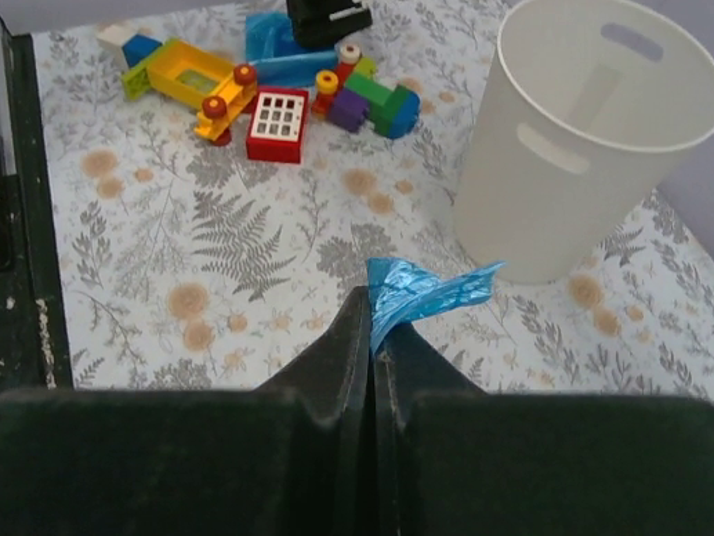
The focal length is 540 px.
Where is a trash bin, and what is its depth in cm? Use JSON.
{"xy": [604, 93], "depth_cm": 55.7}
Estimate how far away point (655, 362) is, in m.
0.566
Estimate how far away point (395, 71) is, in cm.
76.7
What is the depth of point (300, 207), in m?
0.623
